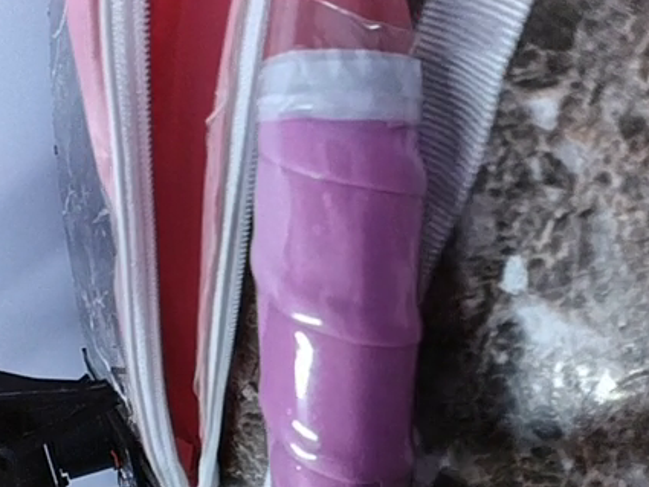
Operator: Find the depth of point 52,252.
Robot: 634 mm
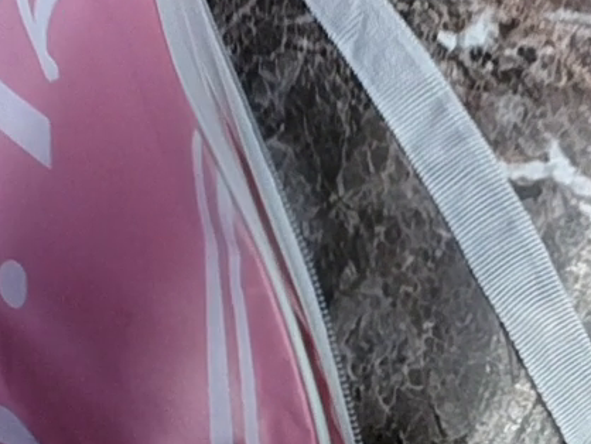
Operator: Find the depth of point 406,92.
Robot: 123 mm
